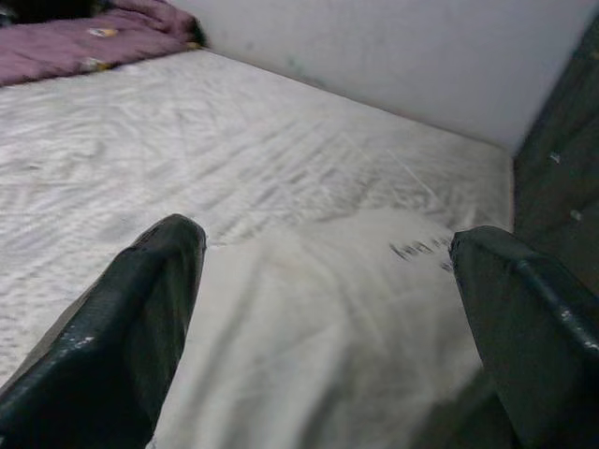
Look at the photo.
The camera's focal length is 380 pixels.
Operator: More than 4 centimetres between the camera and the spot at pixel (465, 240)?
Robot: yes
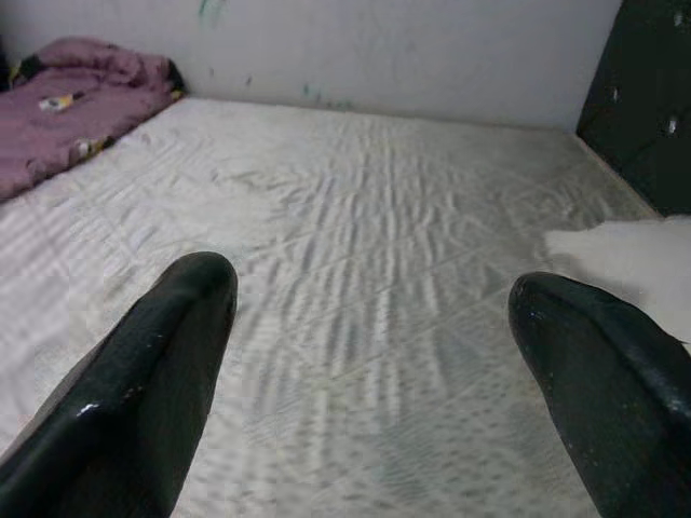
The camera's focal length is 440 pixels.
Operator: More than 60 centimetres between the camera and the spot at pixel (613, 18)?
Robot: yes
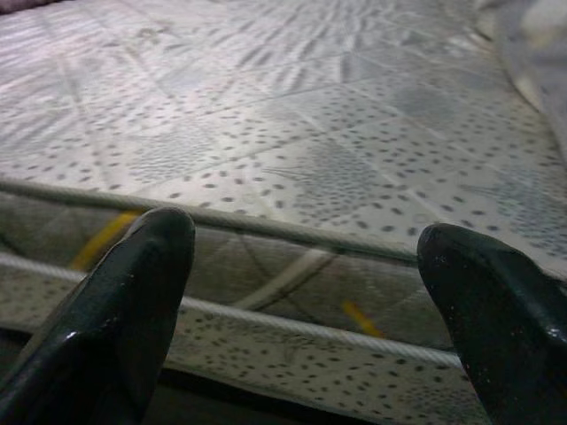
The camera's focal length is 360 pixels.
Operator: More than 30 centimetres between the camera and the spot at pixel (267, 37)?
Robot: yes
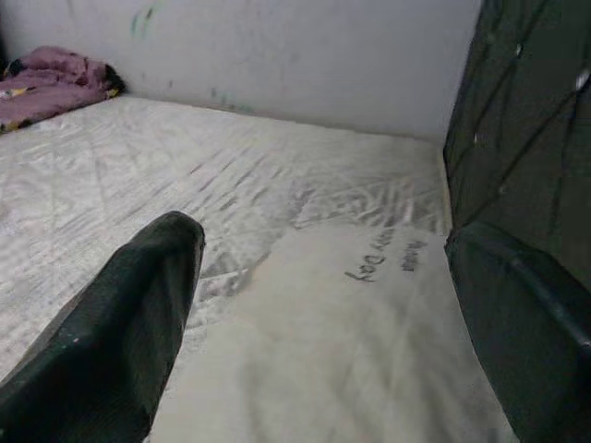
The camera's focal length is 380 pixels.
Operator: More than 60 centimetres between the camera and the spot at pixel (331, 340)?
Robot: no
